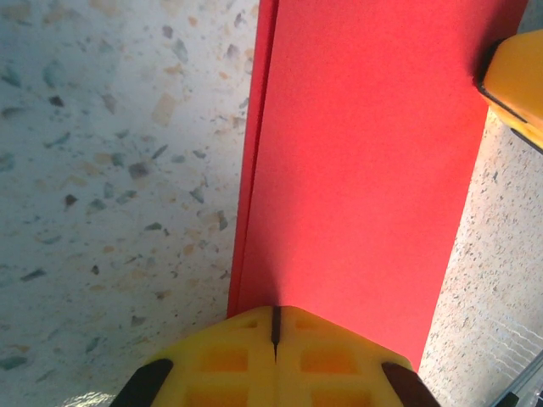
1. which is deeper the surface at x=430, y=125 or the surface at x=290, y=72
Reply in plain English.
the surface at x=430, y=125
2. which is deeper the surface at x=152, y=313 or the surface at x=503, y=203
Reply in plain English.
the surface at x=503, y=203
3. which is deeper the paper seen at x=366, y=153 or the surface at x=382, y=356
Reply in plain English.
the paper seen at x=366, y=153
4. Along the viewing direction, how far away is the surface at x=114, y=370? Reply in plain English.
The surface at x=114, y=370 sits about 7.1 cm away.
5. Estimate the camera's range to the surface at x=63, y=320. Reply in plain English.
About 6.0 cm from the camera.
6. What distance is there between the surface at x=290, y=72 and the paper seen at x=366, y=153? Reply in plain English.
3.3 cm
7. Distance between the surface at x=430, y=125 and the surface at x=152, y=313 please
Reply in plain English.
About 9.3 cm apart.
